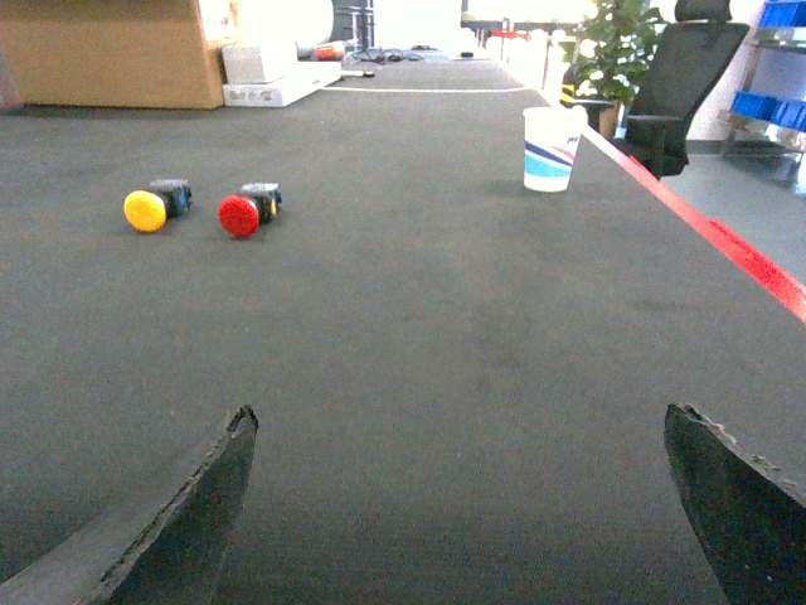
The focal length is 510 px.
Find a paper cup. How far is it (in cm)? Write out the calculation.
Pixel: (553, 150)
Opposite edges: (553, 192), (554, 107)
Size in pixels = sqrt((554 - 553)^2 + (192 - 107)^2) = 85 px
Actual size ≈ 10.3 cm
Depth = focal length * actual size / size in pixels = 510 * 10.3 / 85 = 61.8 cm
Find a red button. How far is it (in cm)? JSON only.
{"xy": [241, 214], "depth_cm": 48.8}
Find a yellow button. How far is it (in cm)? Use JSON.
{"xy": [145, 209], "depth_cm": 50.2}
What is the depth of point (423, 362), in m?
0.33
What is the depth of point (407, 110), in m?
1.17
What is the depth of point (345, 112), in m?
1.13
